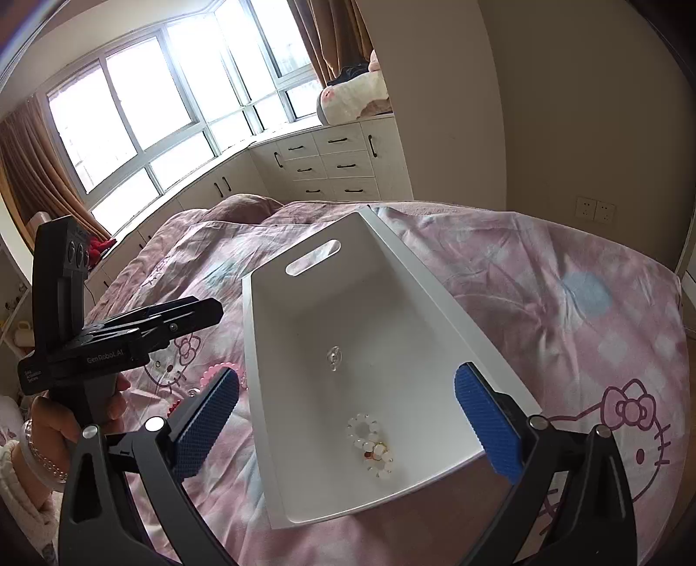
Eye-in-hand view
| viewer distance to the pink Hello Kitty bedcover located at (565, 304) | 24 cm. |
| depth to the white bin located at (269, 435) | 17 cm. |
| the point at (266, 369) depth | 23 cm. |
